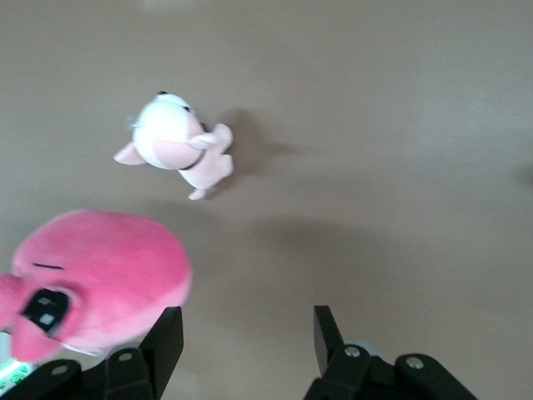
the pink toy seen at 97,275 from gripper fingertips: 174 mm
